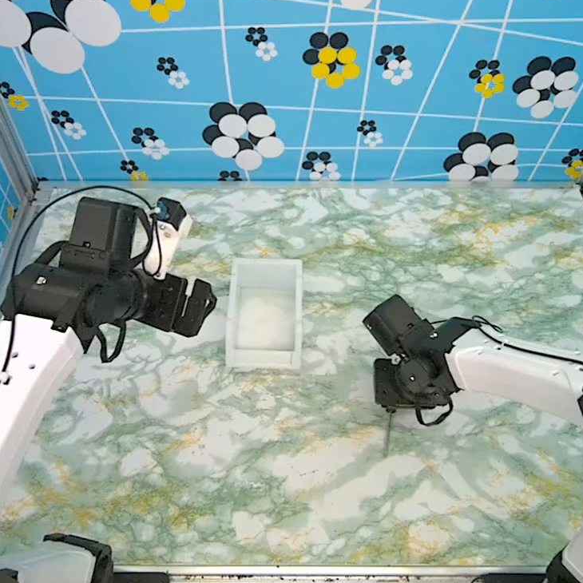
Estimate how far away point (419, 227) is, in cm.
115.7
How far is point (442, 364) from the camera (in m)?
0.66
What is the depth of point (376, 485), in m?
0.85
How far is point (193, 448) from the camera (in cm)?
88.3
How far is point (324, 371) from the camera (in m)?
0.96
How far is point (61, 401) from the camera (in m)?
0.93
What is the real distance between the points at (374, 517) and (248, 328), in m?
0.36
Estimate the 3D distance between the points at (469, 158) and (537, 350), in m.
0.71
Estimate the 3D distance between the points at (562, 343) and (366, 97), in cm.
55.6
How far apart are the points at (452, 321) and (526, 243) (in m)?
0.51
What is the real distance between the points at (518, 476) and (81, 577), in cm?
60.7
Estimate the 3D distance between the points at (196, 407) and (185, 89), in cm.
57.6
